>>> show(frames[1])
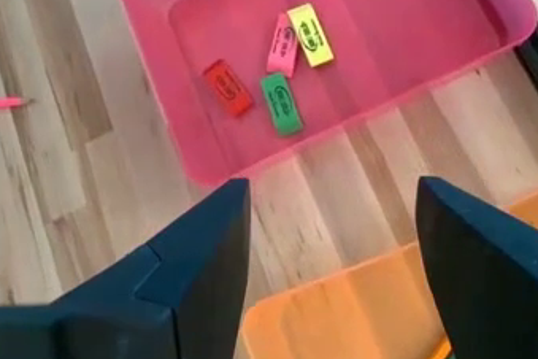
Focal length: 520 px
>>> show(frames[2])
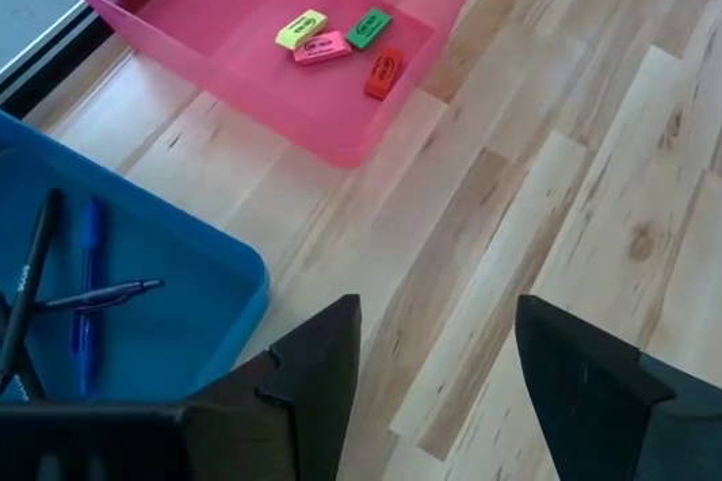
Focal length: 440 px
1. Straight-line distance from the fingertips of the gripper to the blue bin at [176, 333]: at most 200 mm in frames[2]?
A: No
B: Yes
A
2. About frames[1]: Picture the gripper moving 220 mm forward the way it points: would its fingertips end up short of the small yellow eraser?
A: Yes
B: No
A
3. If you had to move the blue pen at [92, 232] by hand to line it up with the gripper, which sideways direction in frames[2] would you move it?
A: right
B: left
A
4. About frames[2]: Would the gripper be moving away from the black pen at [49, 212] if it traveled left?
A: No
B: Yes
A
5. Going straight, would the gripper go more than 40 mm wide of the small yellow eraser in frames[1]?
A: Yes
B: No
B
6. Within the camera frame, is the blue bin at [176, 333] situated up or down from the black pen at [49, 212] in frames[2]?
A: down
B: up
A
